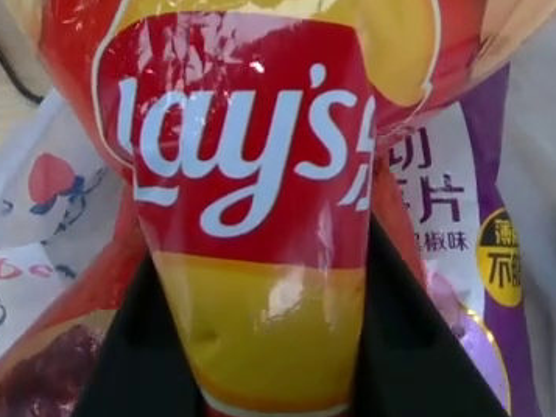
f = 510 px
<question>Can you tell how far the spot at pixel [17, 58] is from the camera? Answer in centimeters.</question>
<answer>Estimated at 34.9 centimeters.</answer>
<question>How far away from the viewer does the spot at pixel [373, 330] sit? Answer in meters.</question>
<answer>0.080 meters.</answer>
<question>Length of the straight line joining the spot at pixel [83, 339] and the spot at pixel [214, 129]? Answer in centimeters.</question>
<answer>They're about 6.8 centimeters apart.</answer>
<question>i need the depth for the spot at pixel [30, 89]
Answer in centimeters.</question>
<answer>33.5 centimeters from the camera.</answer>
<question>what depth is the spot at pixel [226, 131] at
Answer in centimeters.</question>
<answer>Its depth is about 6.3 centimeters.</answer>
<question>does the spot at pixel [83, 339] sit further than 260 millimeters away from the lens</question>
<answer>nope</answer>
